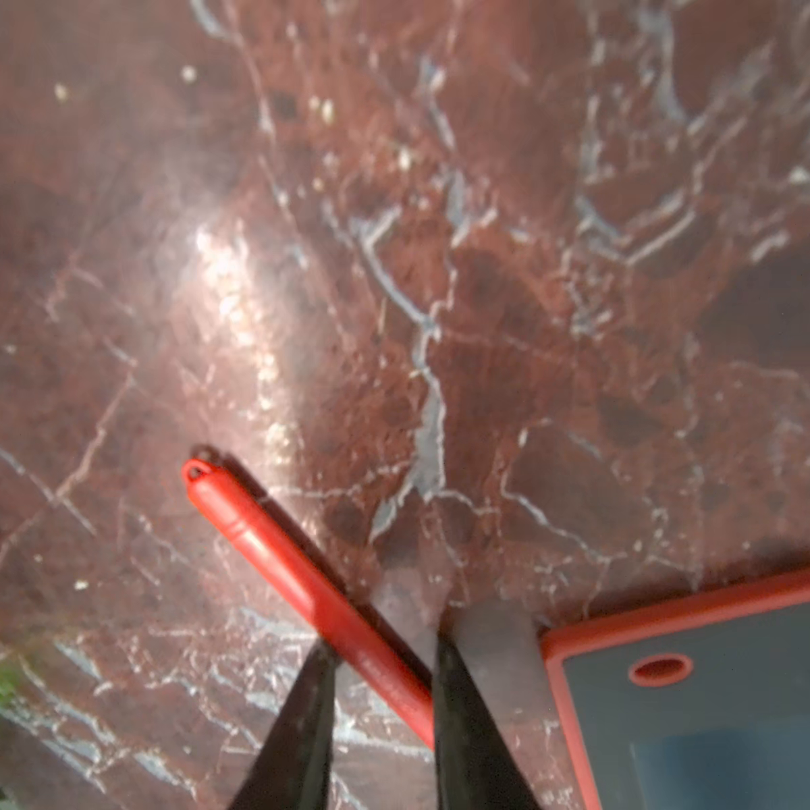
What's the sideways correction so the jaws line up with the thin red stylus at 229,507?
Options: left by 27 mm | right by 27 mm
left by 27 mm
